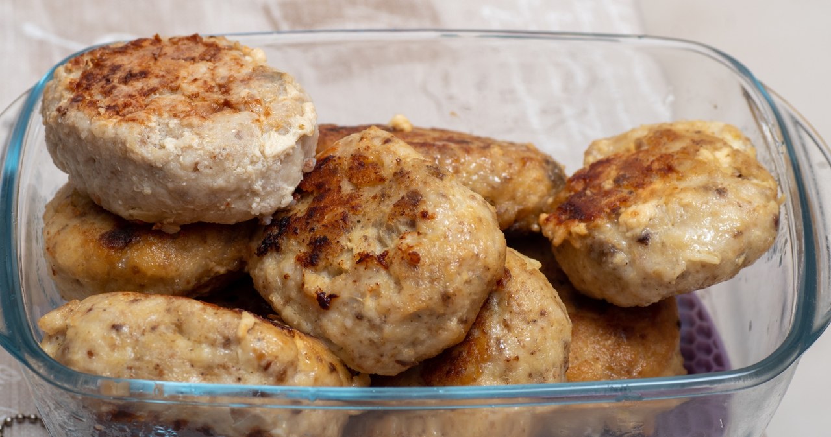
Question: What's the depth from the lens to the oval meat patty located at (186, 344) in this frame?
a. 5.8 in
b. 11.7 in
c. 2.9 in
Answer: b. 11.7 in

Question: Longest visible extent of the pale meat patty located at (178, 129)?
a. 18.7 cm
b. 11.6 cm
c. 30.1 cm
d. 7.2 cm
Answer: d. 7.2 cm

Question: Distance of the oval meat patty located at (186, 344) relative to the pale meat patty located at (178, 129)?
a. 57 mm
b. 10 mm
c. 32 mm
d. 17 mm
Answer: a. 57 mm

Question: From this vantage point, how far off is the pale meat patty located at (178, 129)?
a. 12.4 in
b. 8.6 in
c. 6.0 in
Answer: a. 12.4 in

